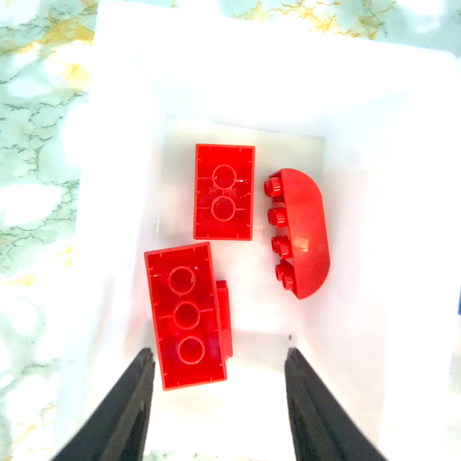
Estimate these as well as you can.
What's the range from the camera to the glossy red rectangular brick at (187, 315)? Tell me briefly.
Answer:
The glossy red rectangular brick at (187, 315) sits about 12.6 centimeters away.
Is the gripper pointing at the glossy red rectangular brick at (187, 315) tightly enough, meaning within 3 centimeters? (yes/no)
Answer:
yes
